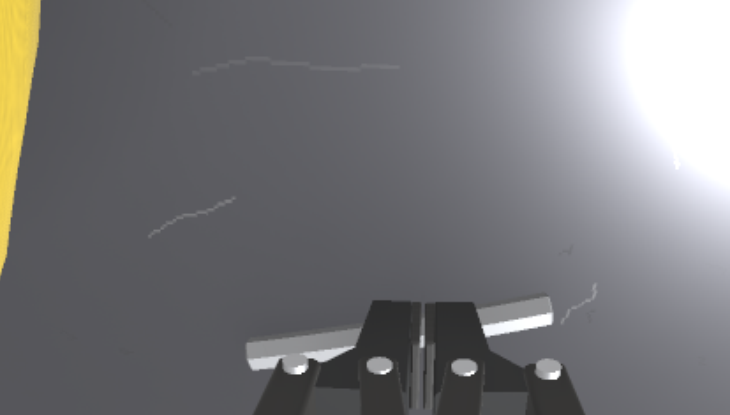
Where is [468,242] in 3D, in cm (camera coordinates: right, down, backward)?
(2.3, 0.8, -14.6)

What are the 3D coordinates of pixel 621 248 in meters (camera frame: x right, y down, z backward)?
(0.060, 0.010, -0.149)

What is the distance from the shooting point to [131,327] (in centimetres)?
15.8

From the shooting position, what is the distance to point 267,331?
160mm

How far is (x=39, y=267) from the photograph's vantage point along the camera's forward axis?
146 mm

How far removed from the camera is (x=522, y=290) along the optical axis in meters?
0.155

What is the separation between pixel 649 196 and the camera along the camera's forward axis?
0.141 m

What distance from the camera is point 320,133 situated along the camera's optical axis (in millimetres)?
128

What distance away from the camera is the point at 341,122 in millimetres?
127

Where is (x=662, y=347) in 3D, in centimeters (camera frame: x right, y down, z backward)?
(8.3, 4.0, -17.3)

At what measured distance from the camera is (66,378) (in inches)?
6.72

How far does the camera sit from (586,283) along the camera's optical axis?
15.5 centimetres
